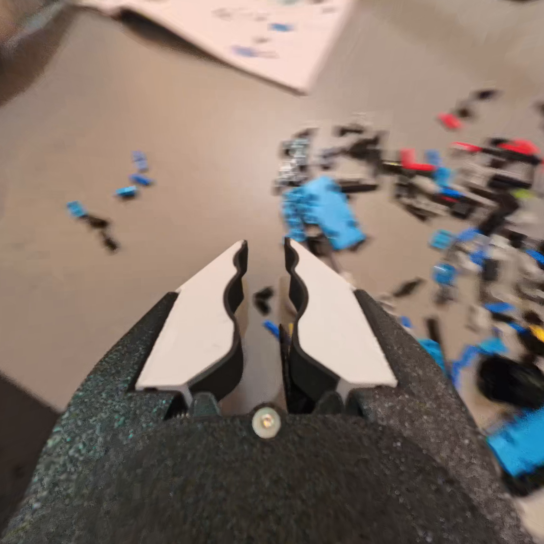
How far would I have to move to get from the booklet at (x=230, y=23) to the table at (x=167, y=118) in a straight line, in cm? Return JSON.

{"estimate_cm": 9.6}

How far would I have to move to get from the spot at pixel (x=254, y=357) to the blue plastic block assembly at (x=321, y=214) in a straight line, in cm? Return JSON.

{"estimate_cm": 11.7}

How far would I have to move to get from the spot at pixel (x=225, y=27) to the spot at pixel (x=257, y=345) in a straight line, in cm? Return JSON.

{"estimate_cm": 26.1}

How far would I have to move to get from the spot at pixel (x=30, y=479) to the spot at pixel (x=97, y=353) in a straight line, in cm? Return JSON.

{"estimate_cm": 7.8}

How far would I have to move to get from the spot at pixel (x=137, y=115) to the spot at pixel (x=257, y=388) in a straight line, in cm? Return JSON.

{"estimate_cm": 23.9}

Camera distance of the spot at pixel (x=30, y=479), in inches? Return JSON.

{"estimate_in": 6.1}

